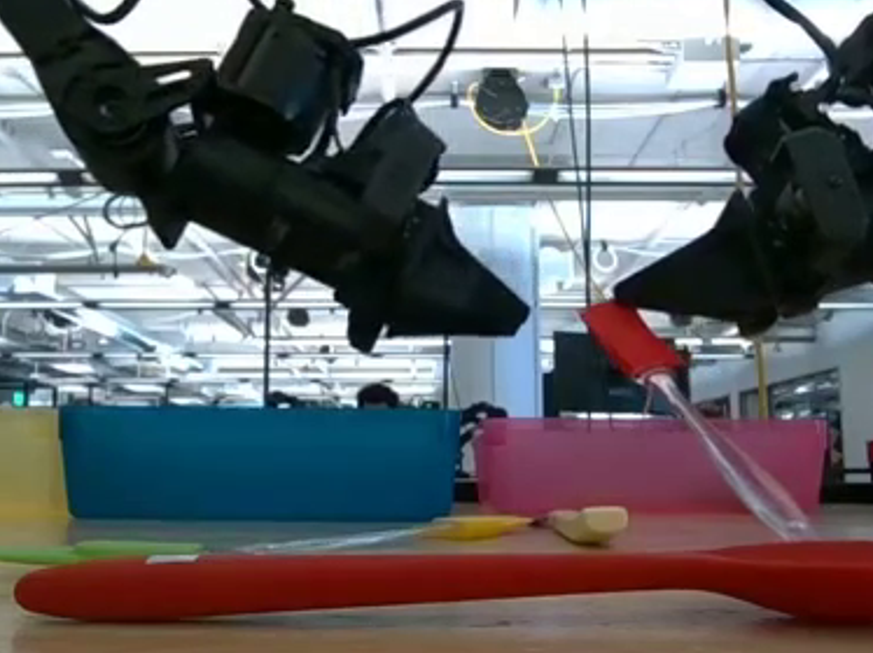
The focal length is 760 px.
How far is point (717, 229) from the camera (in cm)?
38.8
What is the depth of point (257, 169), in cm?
41.4
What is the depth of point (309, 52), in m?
0.429
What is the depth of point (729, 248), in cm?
39.2
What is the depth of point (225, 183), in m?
0.412
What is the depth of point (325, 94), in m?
0.442
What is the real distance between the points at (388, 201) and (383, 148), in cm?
2.7
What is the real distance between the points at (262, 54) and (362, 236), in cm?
15.2
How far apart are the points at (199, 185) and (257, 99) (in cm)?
5.8
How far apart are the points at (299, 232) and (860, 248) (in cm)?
28.2
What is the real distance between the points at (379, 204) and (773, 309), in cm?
25.2
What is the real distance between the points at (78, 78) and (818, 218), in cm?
36.6
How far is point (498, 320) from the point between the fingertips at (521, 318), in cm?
1.5
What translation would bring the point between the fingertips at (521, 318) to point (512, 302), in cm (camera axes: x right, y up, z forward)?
-0.7, 0.8, -1.4
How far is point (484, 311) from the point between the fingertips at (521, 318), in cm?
2.9
